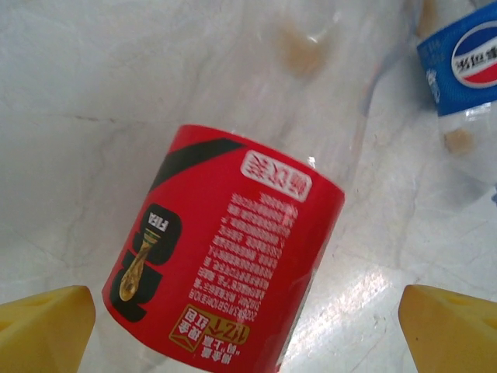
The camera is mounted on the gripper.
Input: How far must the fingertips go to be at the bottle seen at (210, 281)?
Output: ~0.018 m
